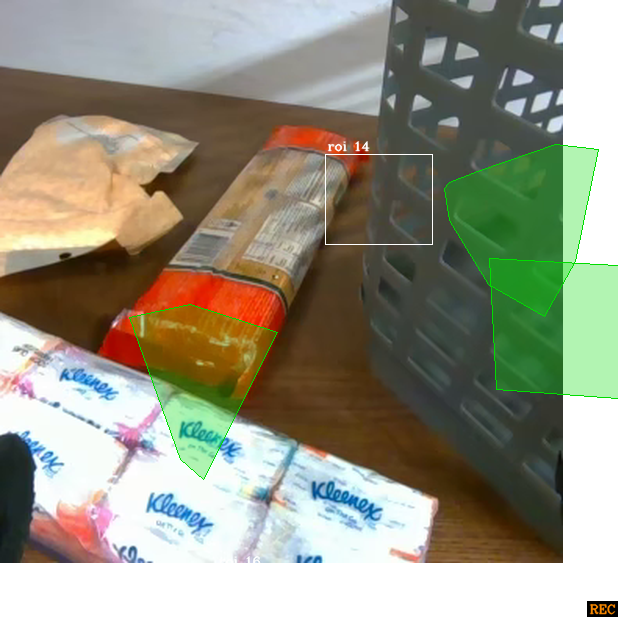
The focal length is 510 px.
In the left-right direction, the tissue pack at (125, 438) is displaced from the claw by 7 cm to the left.
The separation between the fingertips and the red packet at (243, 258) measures 24 cm.
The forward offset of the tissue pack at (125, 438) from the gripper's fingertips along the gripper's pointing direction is 7 cm.
